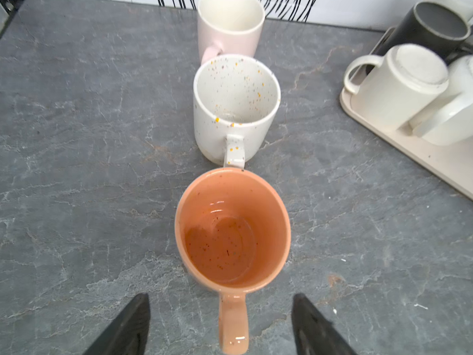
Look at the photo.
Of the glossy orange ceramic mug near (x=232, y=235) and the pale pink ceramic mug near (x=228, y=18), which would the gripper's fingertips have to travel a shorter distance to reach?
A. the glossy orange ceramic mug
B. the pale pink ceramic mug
A.
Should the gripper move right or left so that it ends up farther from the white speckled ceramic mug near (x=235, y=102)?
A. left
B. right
A.
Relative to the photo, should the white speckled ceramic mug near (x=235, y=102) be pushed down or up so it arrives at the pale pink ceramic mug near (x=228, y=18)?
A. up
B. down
A.
